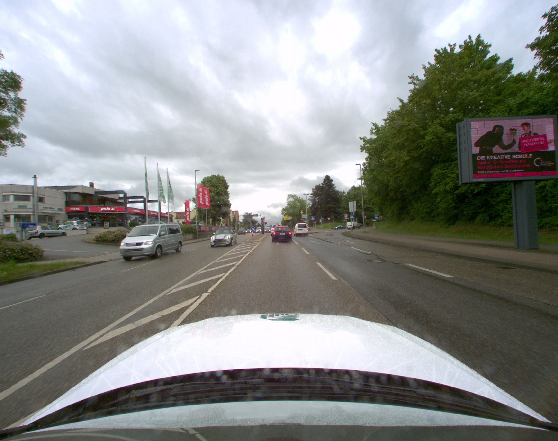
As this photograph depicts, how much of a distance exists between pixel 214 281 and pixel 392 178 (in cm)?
2487

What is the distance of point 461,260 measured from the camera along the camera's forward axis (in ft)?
30.3

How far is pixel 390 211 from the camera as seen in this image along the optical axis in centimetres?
3648

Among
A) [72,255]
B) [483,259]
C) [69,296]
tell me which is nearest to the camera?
[69,296]

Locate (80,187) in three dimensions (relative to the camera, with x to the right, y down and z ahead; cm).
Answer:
(-3513, -570, 4146)

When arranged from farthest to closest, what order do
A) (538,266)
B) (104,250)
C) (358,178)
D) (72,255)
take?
1. (358,178)
2. (104,250)
3. (72,255)
4. (538,266)

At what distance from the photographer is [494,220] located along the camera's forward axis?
1812 centimetres

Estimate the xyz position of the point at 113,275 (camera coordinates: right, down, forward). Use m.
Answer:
(-5.89, 1.95, 8.28)

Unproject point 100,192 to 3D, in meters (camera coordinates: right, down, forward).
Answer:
(-35.36, -5.53, 46.29)

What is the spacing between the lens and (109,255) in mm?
15753

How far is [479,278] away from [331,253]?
21.9 ft

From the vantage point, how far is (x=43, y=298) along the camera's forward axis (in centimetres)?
570

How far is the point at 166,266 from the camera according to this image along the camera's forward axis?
10099 mm

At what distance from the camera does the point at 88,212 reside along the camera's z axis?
133ft

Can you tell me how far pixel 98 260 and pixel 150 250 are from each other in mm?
3350

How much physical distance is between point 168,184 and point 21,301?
25494mm

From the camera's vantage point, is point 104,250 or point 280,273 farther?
point 104,250

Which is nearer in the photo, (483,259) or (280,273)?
(280,273)

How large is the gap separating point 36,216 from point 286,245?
134 ft

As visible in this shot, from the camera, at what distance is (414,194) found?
2918 cm

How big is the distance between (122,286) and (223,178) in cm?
6984

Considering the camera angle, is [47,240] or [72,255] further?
[47,240]

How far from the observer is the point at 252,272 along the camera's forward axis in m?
7.62
